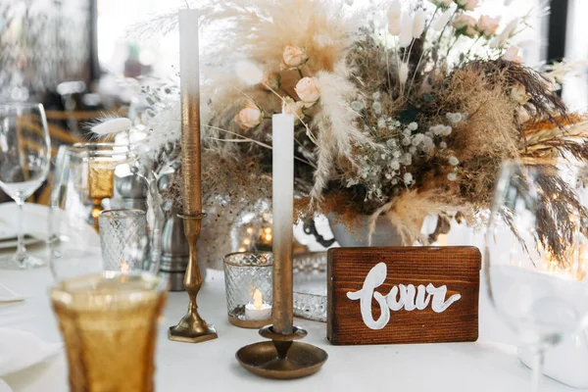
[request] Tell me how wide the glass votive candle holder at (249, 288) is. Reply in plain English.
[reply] The width across the glass votive candle holder at (249, 288) works out to 5.2 centimetres.
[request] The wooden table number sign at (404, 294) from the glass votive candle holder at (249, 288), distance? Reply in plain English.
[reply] The straight-line distance between the wooden table number sign at (404, 294) and the glass votive candle holder at (249, 288) is 17.9 centimetres.
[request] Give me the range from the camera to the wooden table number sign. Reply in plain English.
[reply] From the viewpoint of this photo, the wooden table number sign is 94.3 centimetres away.
